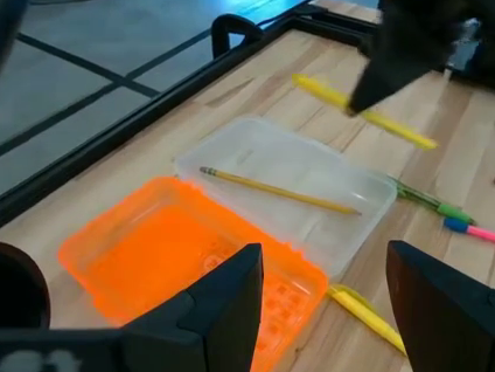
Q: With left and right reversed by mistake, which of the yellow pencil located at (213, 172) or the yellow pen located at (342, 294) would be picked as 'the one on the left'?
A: the yellow pen
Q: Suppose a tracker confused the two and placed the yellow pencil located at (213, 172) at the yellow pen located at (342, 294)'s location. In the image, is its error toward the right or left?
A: right
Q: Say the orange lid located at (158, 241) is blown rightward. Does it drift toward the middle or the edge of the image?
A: the middle
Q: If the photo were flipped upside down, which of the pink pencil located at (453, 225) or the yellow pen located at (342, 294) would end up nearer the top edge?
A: the yellow pen
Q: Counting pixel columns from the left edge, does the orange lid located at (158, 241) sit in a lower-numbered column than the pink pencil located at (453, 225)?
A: yes
